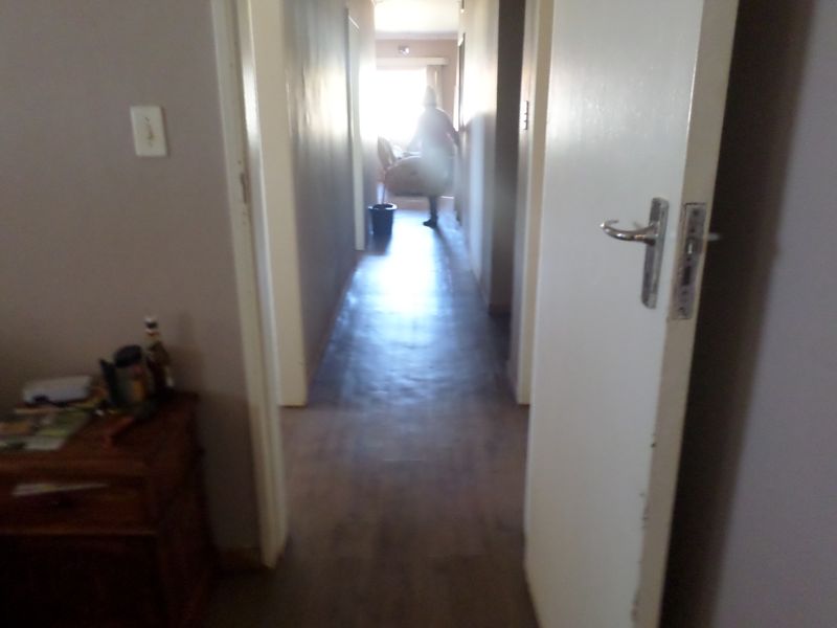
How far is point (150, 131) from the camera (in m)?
1.37
